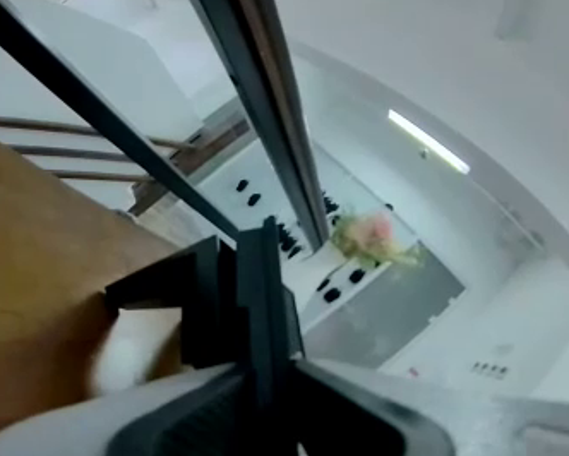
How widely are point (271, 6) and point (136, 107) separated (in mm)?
1793

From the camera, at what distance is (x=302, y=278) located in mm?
534

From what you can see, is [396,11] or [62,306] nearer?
[62,306]

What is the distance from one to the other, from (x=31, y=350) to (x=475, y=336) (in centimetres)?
315.8

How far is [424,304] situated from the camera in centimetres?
318.5

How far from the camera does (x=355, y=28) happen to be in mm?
2149

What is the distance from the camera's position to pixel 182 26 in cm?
343.1

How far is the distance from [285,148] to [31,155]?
1.789 metres

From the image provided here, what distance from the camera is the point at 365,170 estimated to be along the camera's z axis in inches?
148.63

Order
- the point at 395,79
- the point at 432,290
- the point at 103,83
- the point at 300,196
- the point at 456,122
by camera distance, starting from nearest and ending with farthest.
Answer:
the point at 300,196, the point at 103,83, the point at 456,122, the point at 395,79, the point at 432,290

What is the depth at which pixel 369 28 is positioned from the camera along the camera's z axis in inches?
83.10

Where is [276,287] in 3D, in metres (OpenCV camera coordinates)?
(-0.003, 0.028, 0.120)

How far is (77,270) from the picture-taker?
154 millimetres

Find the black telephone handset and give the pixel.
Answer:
[261,302]

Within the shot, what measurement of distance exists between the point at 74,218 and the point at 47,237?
1.75 inches

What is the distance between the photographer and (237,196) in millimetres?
4053

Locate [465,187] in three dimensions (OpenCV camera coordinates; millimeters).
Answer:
(2531, -573, 3269)

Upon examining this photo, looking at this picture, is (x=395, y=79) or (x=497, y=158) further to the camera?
(x=395, y=79)
